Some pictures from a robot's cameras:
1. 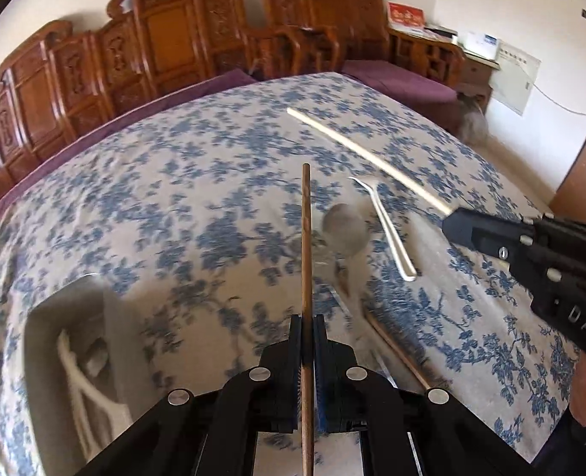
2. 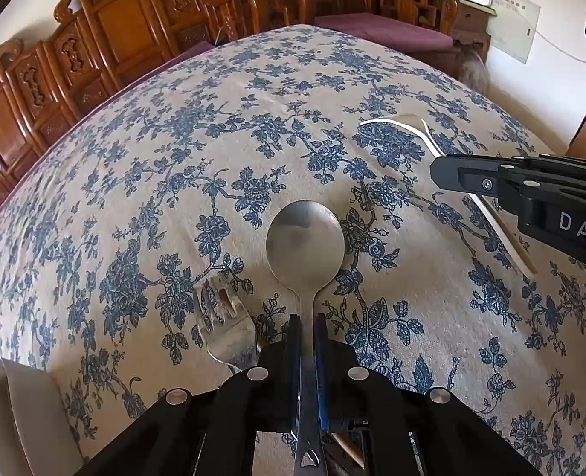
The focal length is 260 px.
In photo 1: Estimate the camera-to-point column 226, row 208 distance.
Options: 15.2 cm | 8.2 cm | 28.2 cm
28.2 cm
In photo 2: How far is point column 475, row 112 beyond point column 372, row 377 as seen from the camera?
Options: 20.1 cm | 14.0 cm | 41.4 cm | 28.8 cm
14.0 cm
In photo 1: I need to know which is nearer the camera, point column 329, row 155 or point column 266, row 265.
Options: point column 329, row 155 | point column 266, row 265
point column 266, row 265
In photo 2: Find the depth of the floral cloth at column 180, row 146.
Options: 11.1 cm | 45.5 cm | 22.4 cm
22.4 cm
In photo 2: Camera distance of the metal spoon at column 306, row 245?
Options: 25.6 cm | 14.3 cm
14.3 cm
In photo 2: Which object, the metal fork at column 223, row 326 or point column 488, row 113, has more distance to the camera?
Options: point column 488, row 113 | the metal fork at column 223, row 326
point column 488, row 113
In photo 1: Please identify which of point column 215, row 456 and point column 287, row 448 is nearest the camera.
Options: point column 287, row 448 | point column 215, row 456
point column 215, row 456
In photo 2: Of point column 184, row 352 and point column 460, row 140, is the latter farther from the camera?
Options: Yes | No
Yes
